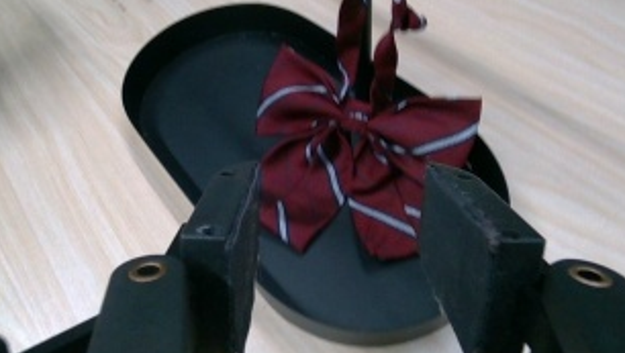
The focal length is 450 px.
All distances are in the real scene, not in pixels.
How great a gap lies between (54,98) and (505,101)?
35.5cm

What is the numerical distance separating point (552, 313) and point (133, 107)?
320 millimetres

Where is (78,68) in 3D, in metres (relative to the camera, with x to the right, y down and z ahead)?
(-0.206, -0.096, 0.380)

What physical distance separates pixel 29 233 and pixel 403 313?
0.241 metres

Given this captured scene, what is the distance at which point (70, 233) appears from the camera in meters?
0.282

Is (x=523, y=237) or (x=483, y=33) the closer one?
(x=523, y=237)

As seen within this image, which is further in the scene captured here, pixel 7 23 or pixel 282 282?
pixel 7 23

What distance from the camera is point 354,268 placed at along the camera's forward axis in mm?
252

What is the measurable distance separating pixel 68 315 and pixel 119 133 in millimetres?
137

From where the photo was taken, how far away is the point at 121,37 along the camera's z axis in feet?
1.311

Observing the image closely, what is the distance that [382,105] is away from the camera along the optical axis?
10.06 inches

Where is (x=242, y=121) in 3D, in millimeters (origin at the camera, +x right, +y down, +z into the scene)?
(-52, -41, 323)

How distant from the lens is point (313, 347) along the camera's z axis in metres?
0.231

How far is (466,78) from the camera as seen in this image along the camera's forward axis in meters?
0.334

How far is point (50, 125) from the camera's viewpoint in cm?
34.2

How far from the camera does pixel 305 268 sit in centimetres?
25.4

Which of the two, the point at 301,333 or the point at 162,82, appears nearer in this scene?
the point at 301,333
